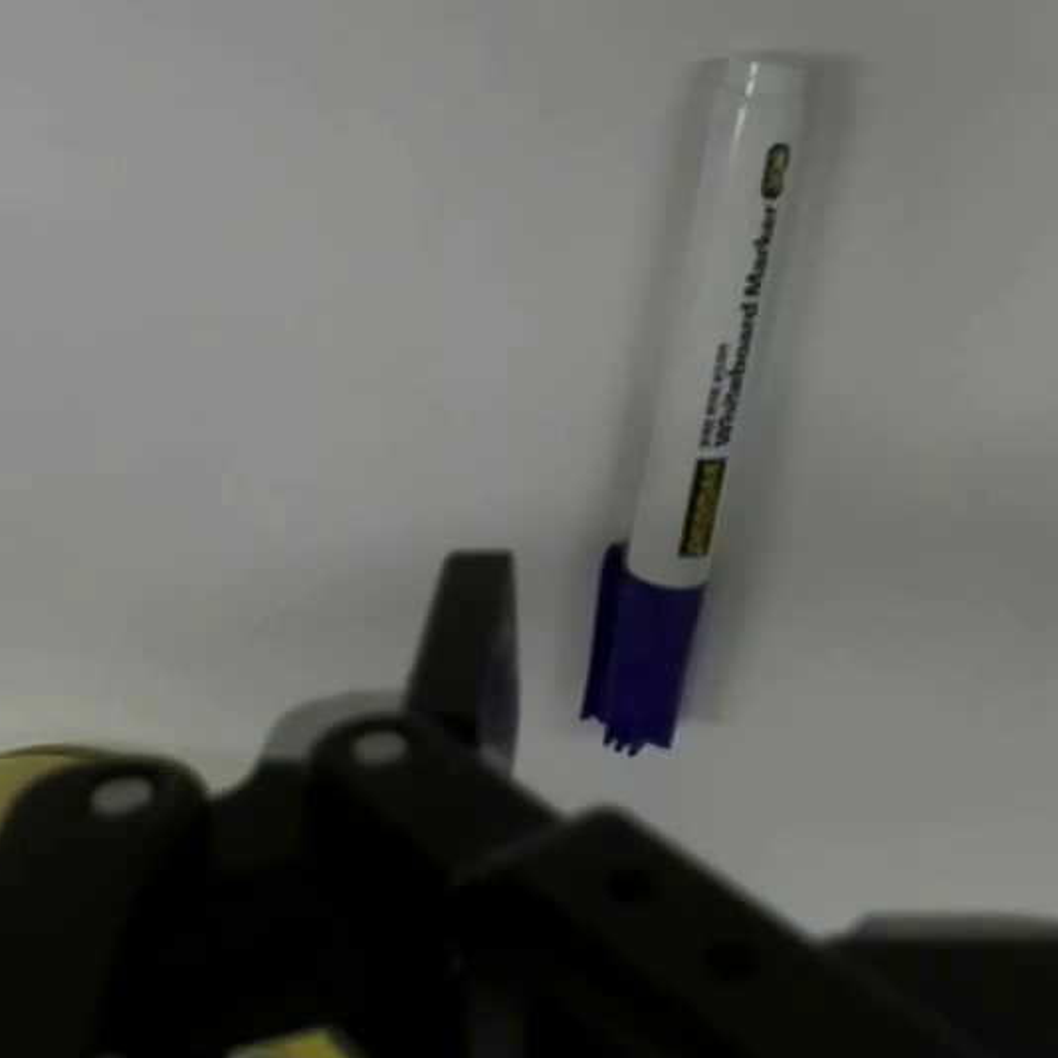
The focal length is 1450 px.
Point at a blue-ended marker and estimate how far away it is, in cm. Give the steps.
Pixel: (656, 567)
Opposite edges: (614, 748), (779, 59)
Apparent span = sqrt((779 - 614)**2 + (748 - 59)**2) = 708 px
Actual span ~ 13.2 cm
Distance from the camera = focal length * actual span / apparent span = 1450 * 13.2 / 708 = 27.0 cm
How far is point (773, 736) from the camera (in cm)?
29.4
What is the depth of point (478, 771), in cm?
11.4
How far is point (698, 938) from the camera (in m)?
0.087
